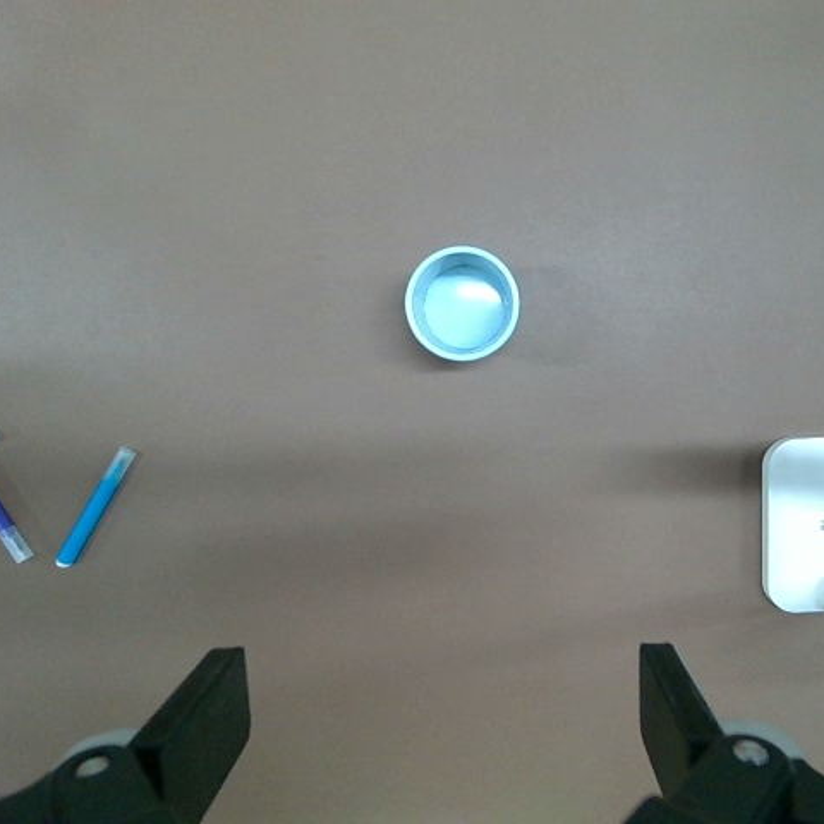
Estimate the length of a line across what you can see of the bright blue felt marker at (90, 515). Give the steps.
True span ≈ 13.5 cm
Endpoints: (61, 567), (130, 448)
Span in the image = √((130 - 61)² + (567 - 448)²) = 138 px
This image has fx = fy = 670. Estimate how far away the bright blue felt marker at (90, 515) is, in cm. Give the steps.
Depth = focal length × true span / span in the image = 670 × 13.5 / 138 = 65.5 cm
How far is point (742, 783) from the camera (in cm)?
9.7
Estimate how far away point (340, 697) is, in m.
0.66
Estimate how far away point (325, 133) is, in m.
0.61
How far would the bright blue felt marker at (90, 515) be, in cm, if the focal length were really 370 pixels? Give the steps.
Depth = focal length × true span / span in the image = 370 × 13.5 / 138 = 36.2 cm
